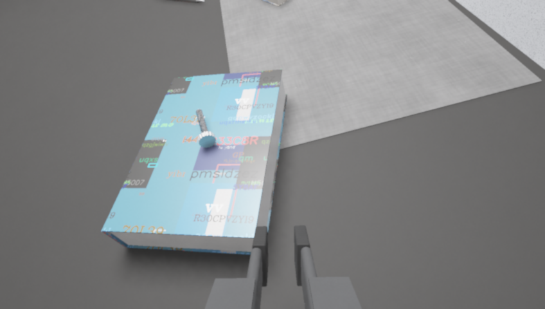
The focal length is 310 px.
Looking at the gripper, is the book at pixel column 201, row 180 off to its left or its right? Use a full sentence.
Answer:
The side of the gripper that the book at pixel column 201, row 180 is on is the left.
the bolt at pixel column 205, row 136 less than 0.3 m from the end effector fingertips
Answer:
Yep
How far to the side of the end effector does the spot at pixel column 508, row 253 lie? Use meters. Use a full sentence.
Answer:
To line the gripper up with the spot at pixel column 508, row 253, it needs to move 0.146 m right.
